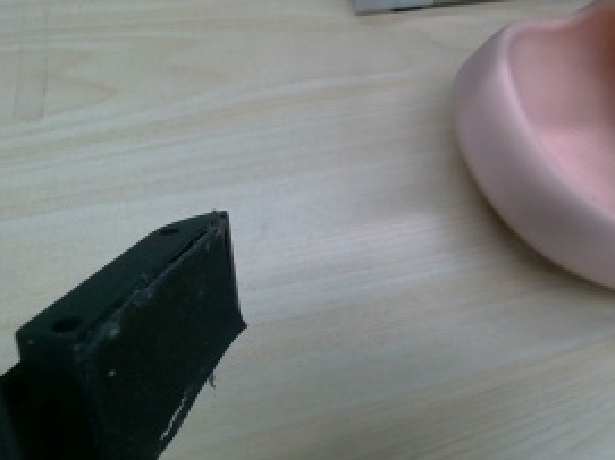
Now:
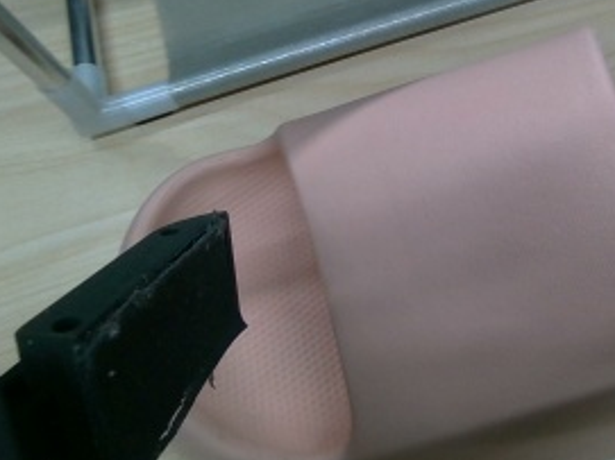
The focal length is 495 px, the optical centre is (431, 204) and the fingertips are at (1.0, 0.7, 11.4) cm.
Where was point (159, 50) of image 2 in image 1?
out of view
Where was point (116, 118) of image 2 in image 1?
[387, 0]
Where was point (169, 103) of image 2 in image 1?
out of view
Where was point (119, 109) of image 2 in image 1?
out of view
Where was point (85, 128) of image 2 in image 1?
[363, 1]
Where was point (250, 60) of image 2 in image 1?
out of view
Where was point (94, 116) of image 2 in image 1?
out of view
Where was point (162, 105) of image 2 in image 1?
out of view
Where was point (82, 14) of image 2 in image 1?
out of view
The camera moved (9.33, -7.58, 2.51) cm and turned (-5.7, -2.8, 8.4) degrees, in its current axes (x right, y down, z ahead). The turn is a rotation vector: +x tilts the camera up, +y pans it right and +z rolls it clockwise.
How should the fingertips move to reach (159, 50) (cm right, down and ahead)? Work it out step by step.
Same point in image 1: out of view, so can't triangulate
Depth by eye ≈ 20.3 cm
Right of the camera ≈ -11.3 cm
Down from the camera ≈ -6.4 cm
Offset = (right, down, depth) - fingertips = (-11.3, -6.4, 20.3) - (1.0, 0.7, 11.4) = (-12.3, -7.1, 8.9) cm
Between the fingers? no
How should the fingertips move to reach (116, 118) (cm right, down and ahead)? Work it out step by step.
Same point in image 1: (387, 0)
Lens distortion: small
Corrected for the turn = (387, 0) rotated by (5.7, 2.8, -8.4) degrees = (375, -52)
Disparity in x = 375 - 116 = 259 px
Pixels from centre = 375 - 431 = -56 px
Depth = (focal length · move right - pixels from centre · move ahead) / disparity = (495 · 9.33 - (-56) · 2.51) / 259 = (4618.35 - (-140.56)) / 259 = 4758.91 / 259 = 18.4 cm
Right of the camera = (x - centre x) · depth / focal length = (116 - 431) · 18.4 / 495 = -11.7 cm
Down from the camera = (y - centre y) · depth / focal length = (118 - 204) · 18.4 / 495 = -3.2 cm
Offset = (right, down, depth) - fingertips = (-11.7, -3.2, 18.4) - (1.0, 0.7, 11.4) = (-12.7, -3.9, 7.0) cm
Between the fingers? no
